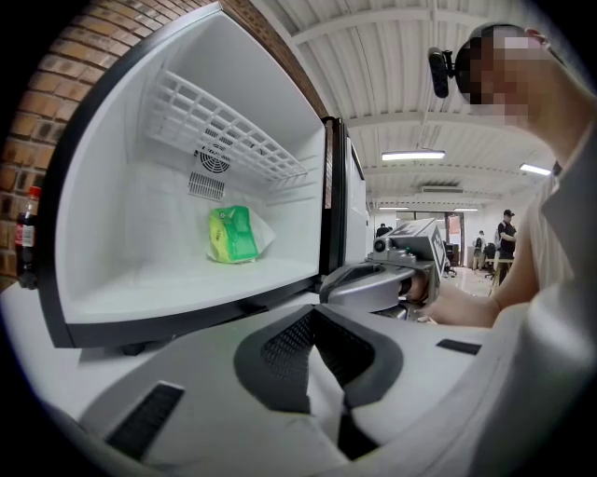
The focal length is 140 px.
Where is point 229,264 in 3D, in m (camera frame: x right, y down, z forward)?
(-0.166, 0.065, 0.276)

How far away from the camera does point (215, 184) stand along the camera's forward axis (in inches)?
11.58

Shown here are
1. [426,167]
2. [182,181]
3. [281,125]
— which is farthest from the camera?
[426,167]

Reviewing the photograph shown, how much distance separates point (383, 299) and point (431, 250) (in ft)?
0.29

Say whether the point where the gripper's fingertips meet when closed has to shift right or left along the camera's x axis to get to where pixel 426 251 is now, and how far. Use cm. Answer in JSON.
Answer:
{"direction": "right", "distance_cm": 14.0}

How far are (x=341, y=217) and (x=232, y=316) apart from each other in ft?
0.93

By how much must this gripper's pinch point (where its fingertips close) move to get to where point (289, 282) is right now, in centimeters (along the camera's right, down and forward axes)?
(-3.6, 3.1, 12.4)

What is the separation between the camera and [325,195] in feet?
1.09

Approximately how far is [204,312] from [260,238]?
25.8cm

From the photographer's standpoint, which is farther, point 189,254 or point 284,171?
point 284,171

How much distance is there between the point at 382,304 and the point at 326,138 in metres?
0.41

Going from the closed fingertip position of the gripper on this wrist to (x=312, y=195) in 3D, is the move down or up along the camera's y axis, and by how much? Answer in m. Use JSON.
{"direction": "up", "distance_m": 0.150}

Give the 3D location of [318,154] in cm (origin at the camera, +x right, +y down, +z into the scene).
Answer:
(3.3, -21.2, 34.1)

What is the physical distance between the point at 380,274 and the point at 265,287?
150 mm

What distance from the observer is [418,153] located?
5.311 feet

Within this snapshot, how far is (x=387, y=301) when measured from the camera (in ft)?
0.39

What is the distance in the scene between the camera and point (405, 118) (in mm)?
1384

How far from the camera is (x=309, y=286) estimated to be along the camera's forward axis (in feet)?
0.95

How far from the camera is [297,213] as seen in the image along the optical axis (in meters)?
0.35

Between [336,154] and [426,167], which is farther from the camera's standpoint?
[426,167]

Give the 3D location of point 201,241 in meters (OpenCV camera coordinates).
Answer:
(-0.232, 0.017, 0.268)

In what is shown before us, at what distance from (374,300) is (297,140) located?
441mm

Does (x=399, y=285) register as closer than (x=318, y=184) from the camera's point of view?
Yes

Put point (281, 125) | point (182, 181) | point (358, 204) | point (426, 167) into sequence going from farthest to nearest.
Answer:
point (426, 167) > point (358, 204) > point (281, 125) > point (182, 181)

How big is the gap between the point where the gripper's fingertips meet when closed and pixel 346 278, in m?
0.06

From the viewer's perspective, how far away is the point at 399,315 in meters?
0.15

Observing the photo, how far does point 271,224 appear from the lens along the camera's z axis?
388 millimetres
